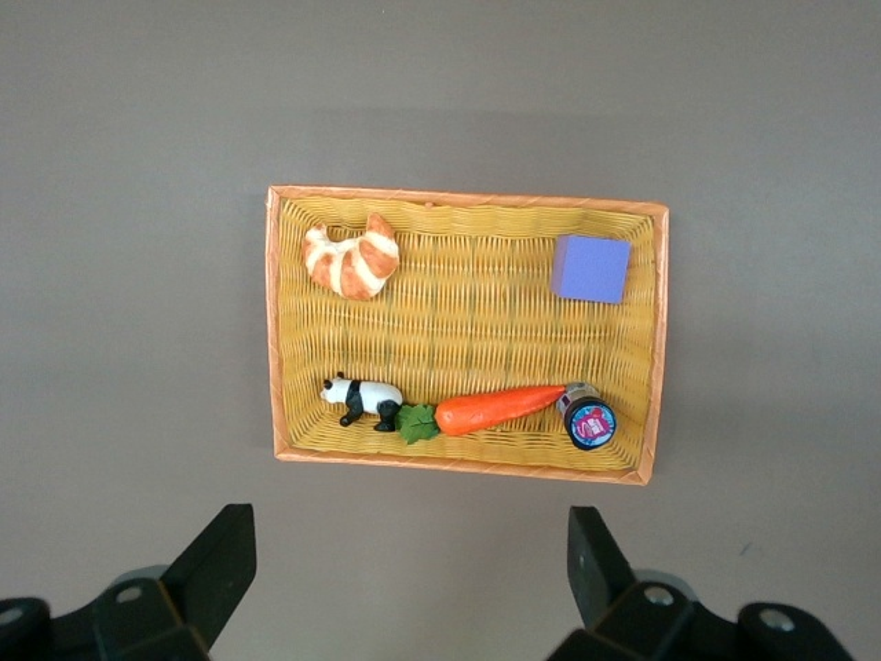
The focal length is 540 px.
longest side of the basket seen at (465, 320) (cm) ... 39.5
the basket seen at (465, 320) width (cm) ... 27.7
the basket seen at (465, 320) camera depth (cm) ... 58.9
